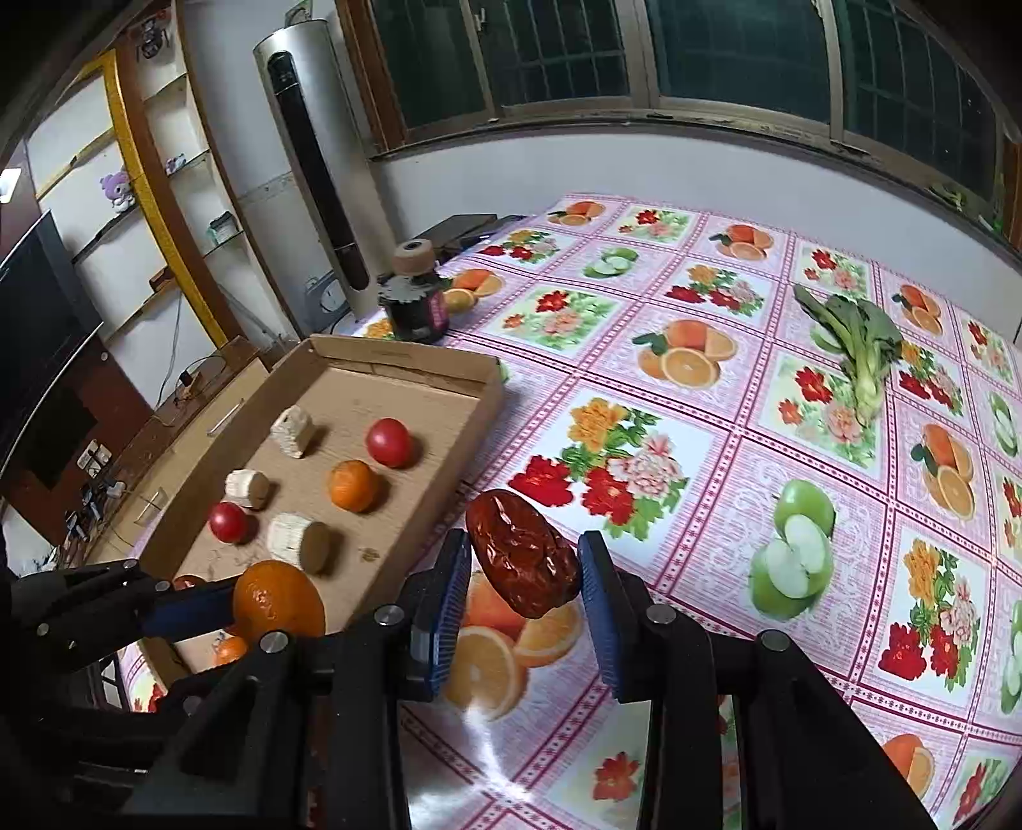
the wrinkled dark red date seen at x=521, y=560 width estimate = 25 mm
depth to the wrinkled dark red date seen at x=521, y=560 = 107 mm
